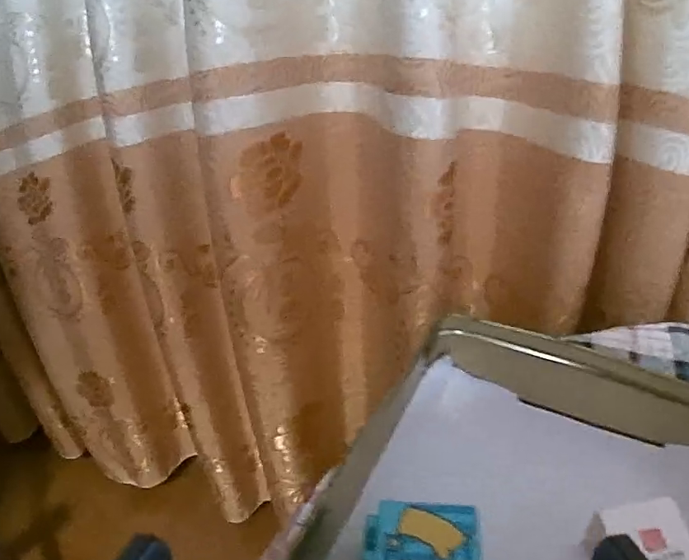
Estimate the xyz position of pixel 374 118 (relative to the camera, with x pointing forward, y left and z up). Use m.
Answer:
(0.446, -0.025, 0.150)

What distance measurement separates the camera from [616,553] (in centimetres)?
7.8

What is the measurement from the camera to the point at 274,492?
71.1 cm

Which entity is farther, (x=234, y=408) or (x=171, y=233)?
(x=234, y=408)

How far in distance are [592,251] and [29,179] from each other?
0.707 metres

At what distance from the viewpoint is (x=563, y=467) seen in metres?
0.219

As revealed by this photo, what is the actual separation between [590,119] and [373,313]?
0.333m

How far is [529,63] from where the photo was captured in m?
0.386

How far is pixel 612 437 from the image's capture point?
0.235 m

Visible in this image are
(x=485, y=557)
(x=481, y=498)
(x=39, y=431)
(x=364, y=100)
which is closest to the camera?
(x=485, y=557)

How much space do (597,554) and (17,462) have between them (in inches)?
50.39

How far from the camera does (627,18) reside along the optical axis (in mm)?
313

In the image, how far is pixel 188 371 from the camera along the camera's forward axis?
2.171ft

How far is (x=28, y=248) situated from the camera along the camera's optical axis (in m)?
0.663

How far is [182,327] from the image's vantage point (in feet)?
2.067

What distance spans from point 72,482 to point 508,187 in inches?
40.39

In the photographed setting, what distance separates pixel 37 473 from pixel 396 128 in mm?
1076

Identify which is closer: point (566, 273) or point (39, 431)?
point (566, 273)

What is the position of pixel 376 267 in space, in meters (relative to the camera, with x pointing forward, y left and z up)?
(0.552, -0.034, 0.014)

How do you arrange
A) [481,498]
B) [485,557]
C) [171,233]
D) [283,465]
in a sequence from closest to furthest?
[485,557] < [481,498] < [171,233] < [283,465]

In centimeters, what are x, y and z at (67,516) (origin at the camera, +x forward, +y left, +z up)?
(85.2, 59.2, -45.4)

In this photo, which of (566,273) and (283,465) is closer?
(566,273)

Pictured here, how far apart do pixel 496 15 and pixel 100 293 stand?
2.082ft
